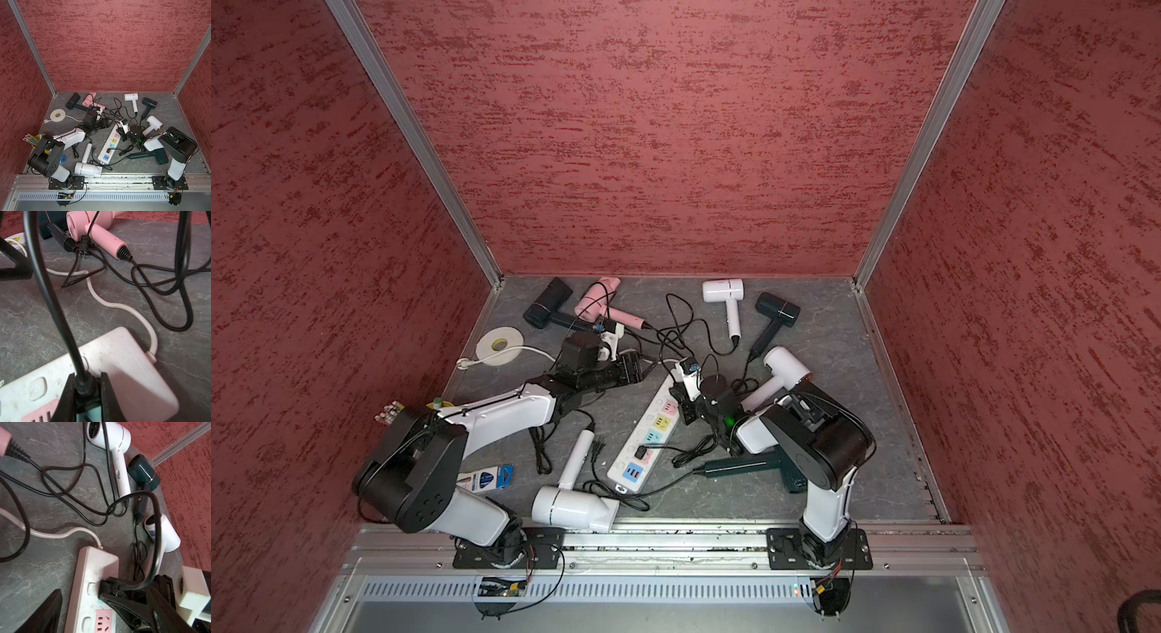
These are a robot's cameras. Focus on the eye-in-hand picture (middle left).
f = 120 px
> How far apart sideways are the gripper tips and the plug at (84, 383), and in what direction?
left: 4 millimeters
